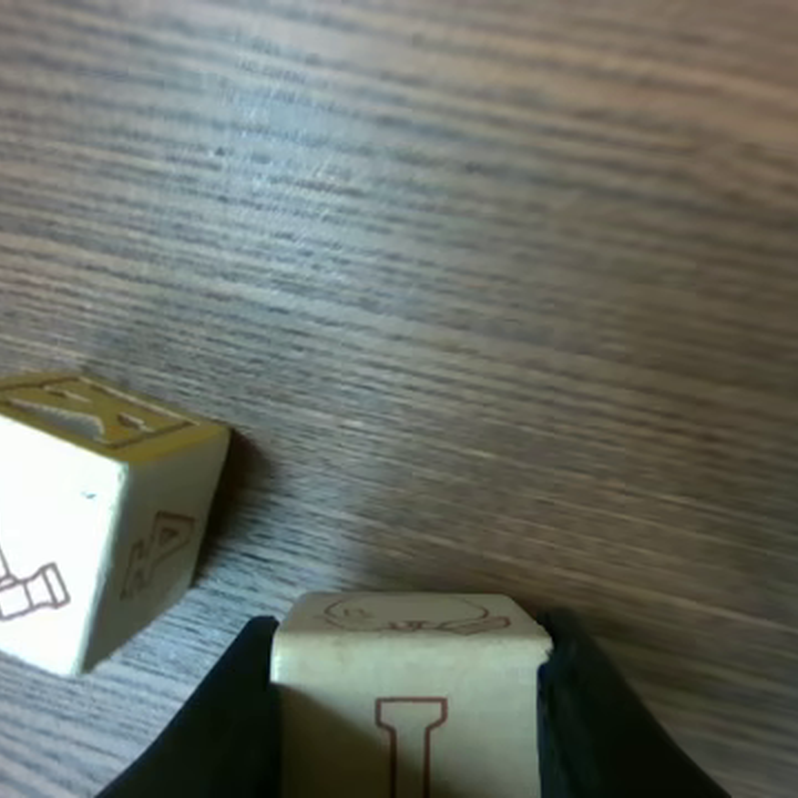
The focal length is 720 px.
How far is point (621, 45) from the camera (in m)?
0.098
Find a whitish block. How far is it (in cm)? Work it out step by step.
Position in the image: (404, 666)
Edges: (280, 696), (537, 696)
Apparent span = 537 − 280 = 257 px
Real span ≈ 2.7 cm
Depth = focal length × real span / apparent span = 720 × 2.7 / 257 = 7.6 cm
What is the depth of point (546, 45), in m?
0.099
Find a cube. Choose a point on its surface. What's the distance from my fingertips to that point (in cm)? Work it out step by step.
Where the fingertips would meet: pixel (406, 655), depth ≈ 9.5 cm
Cube: pixel (69, 466), depth ≈ 8.7 cm
Forward = object depth − fingertip depth = 8.7 − 9.5 = -0.8 cm
Right of the fingertips ≈ -4.1 cm
Down from the fingertips ≈ -2.6 cm
Total distance = √(forward² + right² + down²) = √((-0.8)² + (-4.1)² + (-2.6)²) = 4.9 cm
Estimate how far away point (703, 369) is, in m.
0.100
